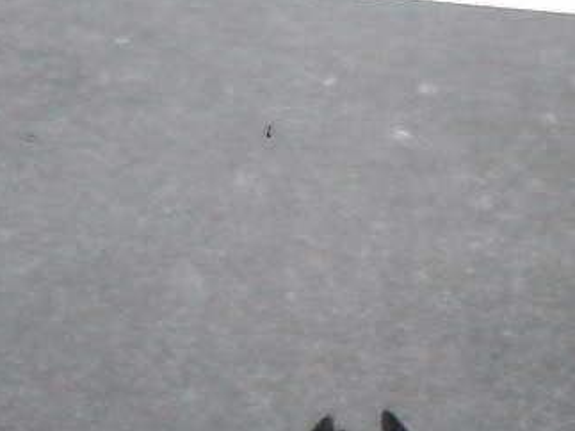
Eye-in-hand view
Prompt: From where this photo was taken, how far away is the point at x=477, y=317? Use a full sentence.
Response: From the lens, the point at x=477, y=317 is about 33 cm away.

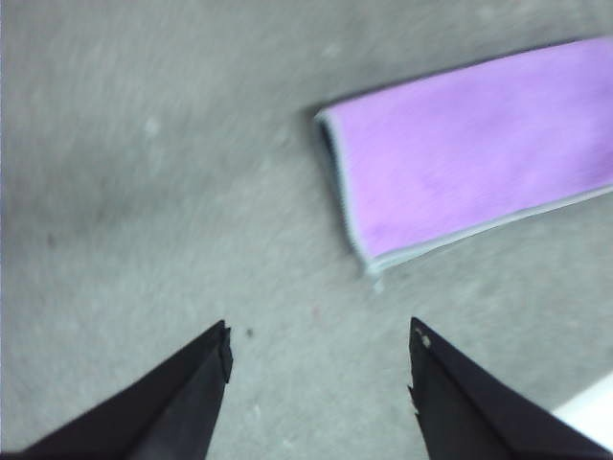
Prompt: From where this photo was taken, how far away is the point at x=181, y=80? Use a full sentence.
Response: From the lens, the point at x=181, y=80 is about 27 cm away.

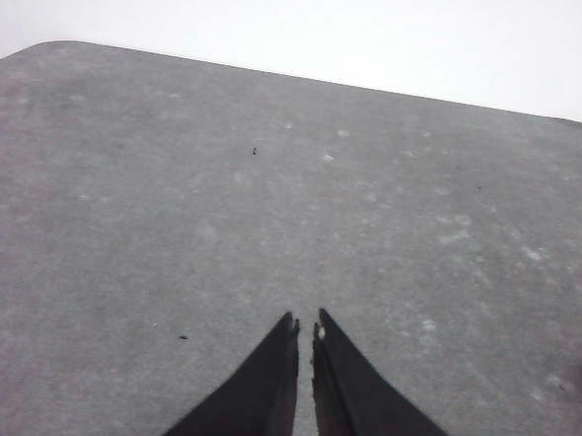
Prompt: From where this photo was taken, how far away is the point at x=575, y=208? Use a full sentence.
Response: From the lens, the point at x=575, y=208 is about 46 cm away.

